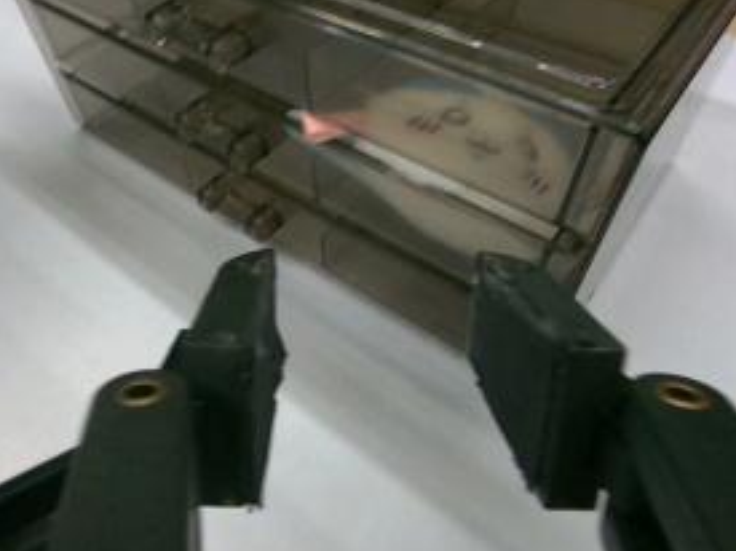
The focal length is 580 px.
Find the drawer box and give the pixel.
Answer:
[614, 22]

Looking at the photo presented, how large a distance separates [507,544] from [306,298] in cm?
10.0

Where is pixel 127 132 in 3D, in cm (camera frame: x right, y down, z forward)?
(-10.3, -6.1, 23.8)

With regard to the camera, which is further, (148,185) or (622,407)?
(148,185)

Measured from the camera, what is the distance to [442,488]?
0.168 metres

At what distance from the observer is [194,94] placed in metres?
0.186

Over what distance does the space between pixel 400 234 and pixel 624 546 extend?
4.27 inches

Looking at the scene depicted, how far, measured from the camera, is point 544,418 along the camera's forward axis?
7.8 cm

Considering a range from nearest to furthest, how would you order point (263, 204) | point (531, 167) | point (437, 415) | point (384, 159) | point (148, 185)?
point (531, 167) → point (384, 159) → point (437, 415) → point (263, 204) → point (148, 185)

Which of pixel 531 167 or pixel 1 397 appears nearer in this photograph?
pixel 531 167

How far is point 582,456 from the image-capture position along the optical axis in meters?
0.079

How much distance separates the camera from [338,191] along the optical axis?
17.2 cm

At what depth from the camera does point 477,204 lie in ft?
0.467

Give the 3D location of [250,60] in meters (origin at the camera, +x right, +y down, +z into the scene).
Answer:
(-0.033, -0.060, 0.157)

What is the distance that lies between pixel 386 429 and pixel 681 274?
120mm

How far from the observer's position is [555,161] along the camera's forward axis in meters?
0.120

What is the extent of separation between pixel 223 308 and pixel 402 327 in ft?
0.405

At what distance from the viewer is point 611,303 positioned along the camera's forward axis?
0.674 ft
